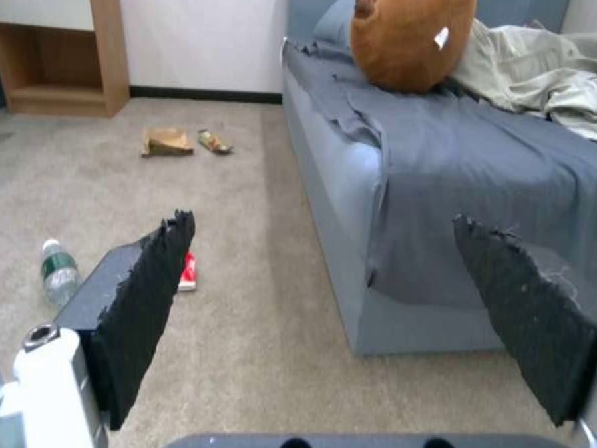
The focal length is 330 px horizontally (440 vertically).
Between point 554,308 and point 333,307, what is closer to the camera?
point 554,308

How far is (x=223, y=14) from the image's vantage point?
1.71m

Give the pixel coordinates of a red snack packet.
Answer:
(188, 270)

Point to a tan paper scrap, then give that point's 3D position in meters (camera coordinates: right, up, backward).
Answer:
[168, 142], at (-0.481, 0.226, -1.199)

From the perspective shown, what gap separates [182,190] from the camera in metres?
1.05

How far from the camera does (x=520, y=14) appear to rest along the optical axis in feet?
3.27

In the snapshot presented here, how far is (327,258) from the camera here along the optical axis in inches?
31.41

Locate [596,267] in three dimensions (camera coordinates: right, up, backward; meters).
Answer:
(0.468, -0.052, -0.504)

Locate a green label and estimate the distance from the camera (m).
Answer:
[58, 263], 0.630 m

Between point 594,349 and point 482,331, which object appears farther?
point 482,331

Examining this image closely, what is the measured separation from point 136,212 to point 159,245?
3.035 feet

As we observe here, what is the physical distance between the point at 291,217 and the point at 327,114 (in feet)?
1.34

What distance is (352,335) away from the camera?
2.053ft

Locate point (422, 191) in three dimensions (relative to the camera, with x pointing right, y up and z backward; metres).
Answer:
(0.169, 0.033, -0.440)

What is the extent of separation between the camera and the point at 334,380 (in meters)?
0.58

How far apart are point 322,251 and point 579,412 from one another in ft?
2.54

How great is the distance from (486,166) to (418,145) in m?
0.10

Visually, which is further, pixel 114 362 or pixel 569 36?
pixel 569 36

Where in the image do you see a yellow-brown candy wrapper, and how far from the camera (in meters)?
(213,142), 1.335 meters

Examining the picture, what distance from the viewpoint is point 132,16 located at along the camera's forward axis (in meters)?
1.65

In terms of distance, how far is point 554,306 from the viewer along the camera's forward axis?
0.267 feet
